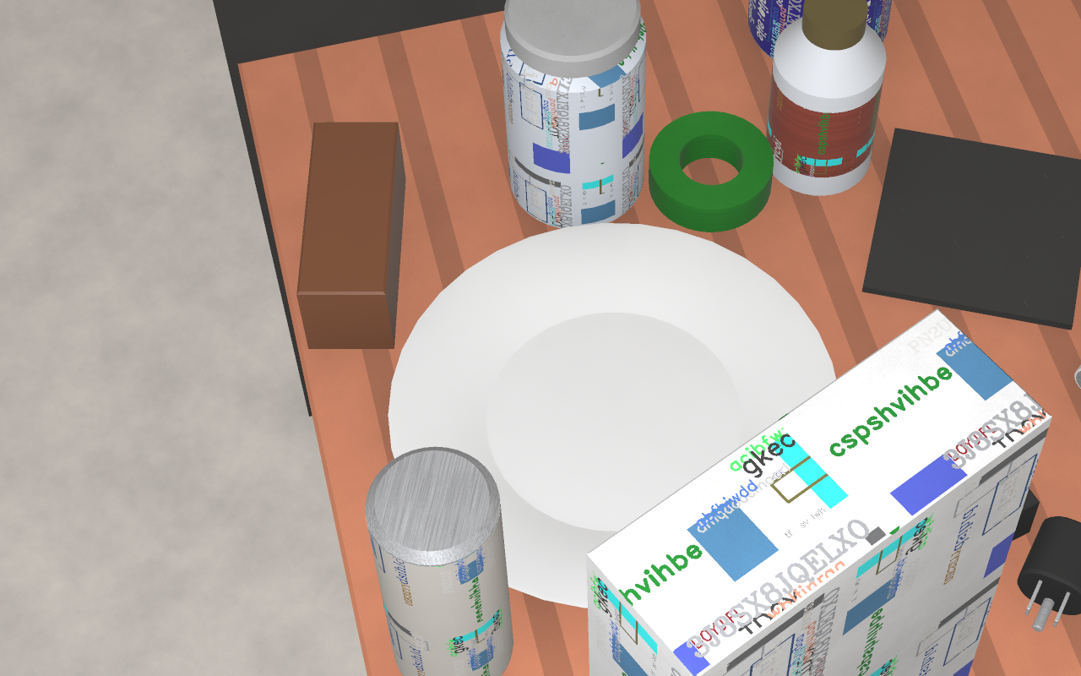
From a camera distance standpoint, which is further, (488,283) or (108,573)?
(108,573)

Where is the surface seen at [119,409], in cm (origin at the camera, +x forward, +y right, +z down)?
(197.8, -38.7, 6.6)

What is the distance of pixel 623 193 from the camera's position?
3.468 feet

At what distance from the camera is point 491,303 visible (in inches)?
40.83

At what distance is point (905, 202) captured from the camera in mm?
1072

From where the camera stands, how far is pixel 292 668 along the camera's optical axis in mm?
1830

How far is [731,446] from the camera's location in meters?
1.00

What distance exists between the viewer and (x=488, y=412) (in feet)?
3.32

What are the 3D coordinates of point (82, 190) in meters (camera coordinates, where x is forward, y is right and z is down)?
(2.119, -0.452, -0.145)

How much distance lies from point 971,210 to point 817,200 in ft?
0.25

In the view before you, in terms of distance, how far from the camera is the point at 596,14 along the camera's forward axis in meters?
0.98

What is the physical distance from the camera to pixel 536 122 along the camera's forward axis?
1.00 metres

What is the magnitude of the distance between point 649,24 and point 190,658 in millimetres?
894

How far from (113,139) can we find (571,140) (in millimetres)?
1232

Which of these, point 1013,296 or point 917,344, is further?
point 1013,296

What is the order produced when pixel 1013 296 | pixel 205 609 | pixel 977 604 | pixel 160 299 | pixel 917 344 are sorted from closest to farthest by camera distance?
pixel 917 344
pixel 977 604
pixel 1013 296
pixel 205 609
pixel 160 299

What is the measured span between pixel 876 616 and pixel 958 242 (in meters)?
0.34
